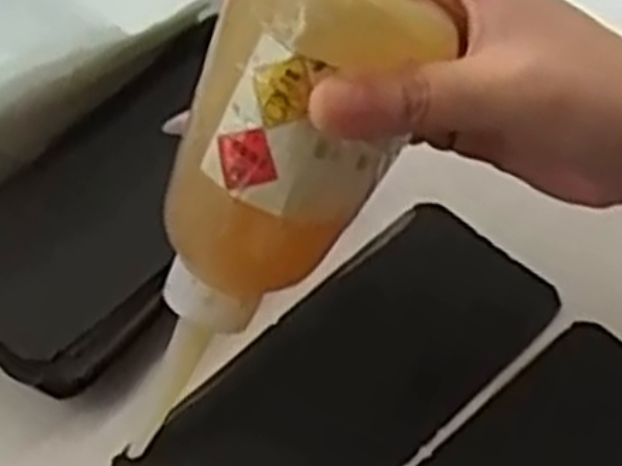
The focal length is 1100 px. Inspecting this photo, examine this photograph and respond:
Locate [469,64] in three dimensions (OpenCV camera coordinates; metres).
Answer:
(0.044, -0.047, 0.308)

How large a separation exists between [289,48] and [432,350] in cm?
24.4

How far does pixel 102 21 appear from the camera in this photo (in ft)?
1.37

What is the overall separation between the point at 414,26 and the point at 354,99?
0.095ft

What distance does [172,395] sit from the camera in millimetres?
376

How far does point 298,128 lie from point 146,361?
117 millimetres

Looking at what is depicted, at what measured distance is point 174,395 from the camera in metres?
0.38

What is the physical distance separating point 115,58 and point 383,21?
6.01 inches

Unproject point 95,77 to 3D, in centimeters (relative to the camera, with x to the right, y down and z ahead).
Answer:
(-8.2, -5.9, 41.8)

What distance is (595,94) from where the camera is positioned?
0.31 metres

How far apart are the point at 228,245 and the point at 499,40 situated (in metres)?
0.10

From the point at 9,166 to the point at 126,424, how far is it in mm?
118

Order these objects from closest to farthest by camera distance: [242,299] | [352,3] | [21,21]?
[352,3] → [242,299] → [21,21]

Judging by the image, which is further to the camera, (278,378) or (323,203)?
(278,378)

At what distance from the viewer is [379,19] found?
299 millimetres

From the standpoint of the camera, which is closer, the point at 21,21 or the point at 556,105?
the point at 556,105

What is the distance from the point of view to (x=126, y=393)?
37.4cm

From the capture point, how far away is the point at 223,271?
331mm

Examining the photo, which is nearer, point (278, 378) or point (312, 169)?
point (312, 169)

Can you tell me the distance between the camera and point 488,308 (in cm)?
50.2

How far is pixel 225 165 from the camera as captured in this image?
1.016 feet

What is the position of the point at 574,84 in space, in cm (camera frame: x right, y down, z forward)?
(7.5, -4.2, 31.3)

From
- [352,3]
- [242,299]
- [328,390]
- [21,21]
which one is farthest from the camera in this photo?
[328,390]
